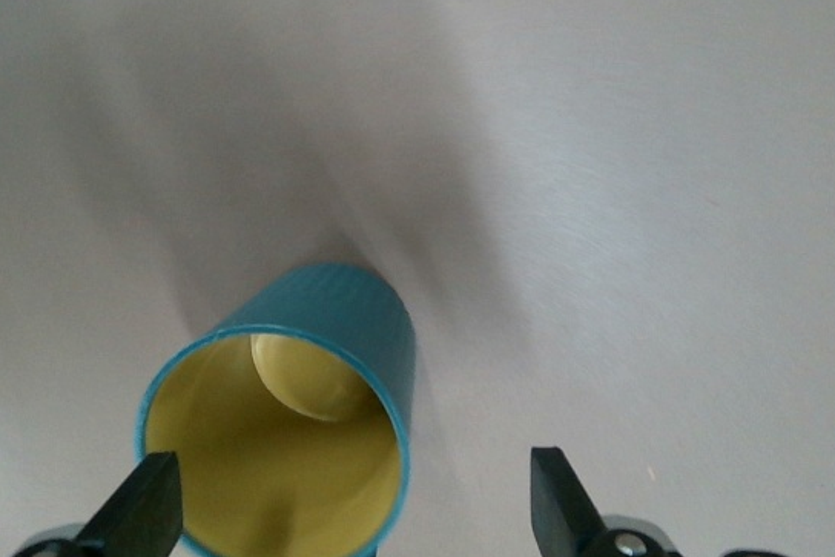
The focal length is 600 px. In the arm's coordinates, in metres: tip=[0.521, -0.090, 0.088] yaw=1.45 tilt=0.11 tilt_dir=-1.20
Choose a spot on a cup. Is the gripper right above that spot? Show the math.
Cup: at (280, 410)
Spot straight below the gripper: (389, 346)
Gap right in the picture: about -0.043 m
Gap up in the picture: about -0.020 m
Picture right, in the arm's axes = (cos(yaw), sin(yaw)) = (cos(1.45), sin(1.45)) = (0.121, 0.993)
Picture up, in the arm's axes = (-sin(yaw), cos(yaw)) = (-0.993, 0.121)
Move = gap right * picture right + gap up * picture up = -0.043 * (0.121, 0.993) + (-0.020) * (-0.993, 0.121) = (0.015, -0.045) m
Goal = tip + move = (0.521, -0.090) + (0.015, -0.045) = (0.536, -0.135) m
Distance to move = sqrt(0.015^2 + (-0.045)^2) = 0.047 m
Lined up (within 0.02 m)? 0.047 >= 0.02, so no
